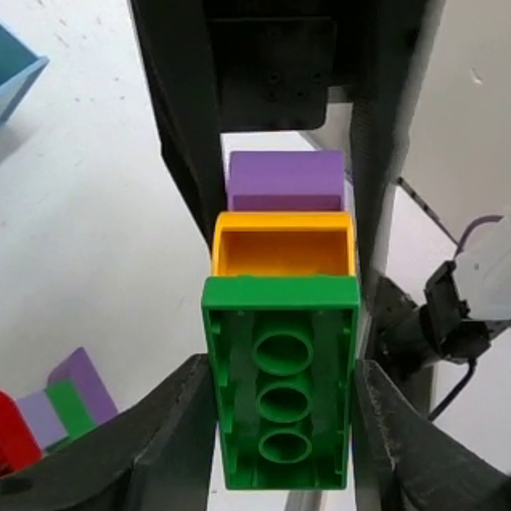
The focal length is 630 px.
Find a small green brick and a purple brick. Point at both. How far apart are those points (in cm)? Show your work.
Small green brick: pixel (66, 400), depth ≈ 38.6 cm
Purple brick: pixel (288, 182), depth ≈ 17.0 cm
Gap across the image ≈ 17.0 cm
Depth gap = 38.6 - 17.0 = 21.6 cm
Distance = √(gap across the image² + depth gap²) = √(17.0² + 21.6²) = 27.5 cm
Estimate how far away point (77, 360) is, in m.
0.405
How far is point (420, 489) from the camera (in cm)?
7.3
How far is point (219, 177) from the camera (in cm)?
17.9
